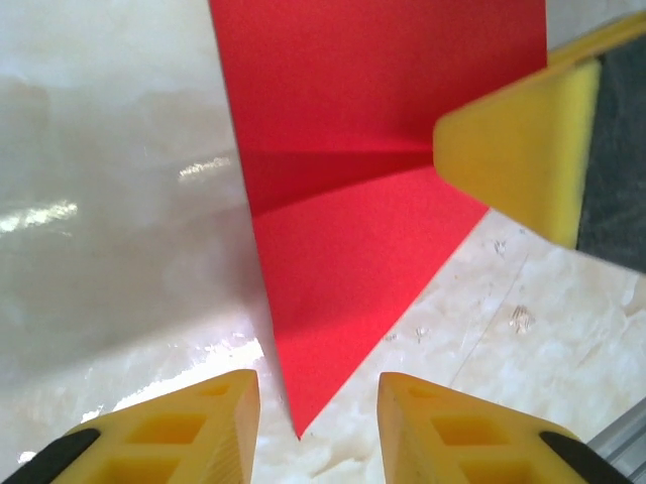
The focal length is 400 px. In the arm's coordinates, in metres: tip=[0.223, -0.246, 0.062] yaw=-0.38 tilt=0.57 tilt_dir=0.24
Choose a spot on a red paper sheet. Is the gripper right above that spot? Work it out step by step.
Red paper sheet: at (341, 85)
Where the gripper would land: (251, 325)
Offset right in the picture ~ 0.033 m
Offset up in the picture ~ 0.083 m
Picture right, in the arm's axes = (cos(yaw), sin(yaw)) = (cos(-0.38), sin(-0.38)) = (0.929, -0.371)
Picture up, in the arm's axes = (-sin(yaw), cos(yaw)) = (0.371, 0.929)
Move = offset right * picture right + offset up * picture up = 0.033 * (0.929, -0.371) + 0.083 * (0.371, 0.929) = (0.061, 0.065) m
Target = tip + move = (0.223, -0.246) + (0.061, 0.065) = (0.284, -0.181) m
Length of the move = sqrt(0.061**2 + 0.065**2) = 0.089 m
Lined up (within 0.02 m)? 0.089 >= 0.02, so no
